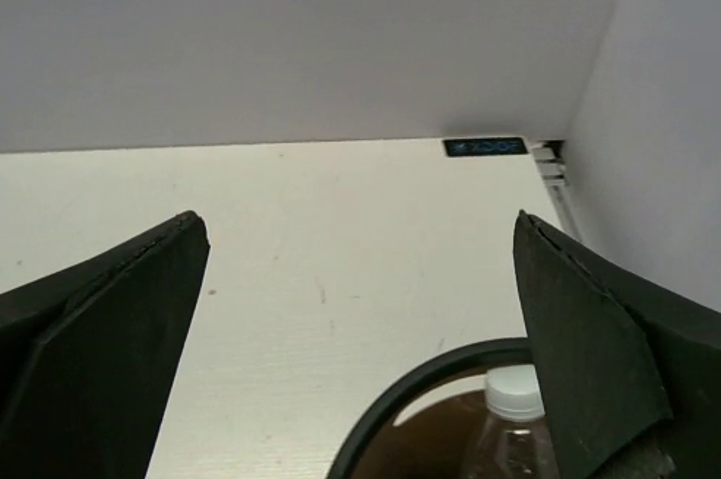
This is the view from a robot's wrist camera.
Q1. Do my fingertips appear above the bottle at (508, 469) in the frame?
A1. yes

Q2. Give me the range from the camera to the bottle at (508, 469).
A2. 28.2cm

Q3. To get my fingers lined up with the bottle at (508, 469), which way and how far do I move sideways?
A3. right: 6.8cm

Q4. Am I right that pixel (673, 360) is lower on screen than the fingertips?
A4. yes

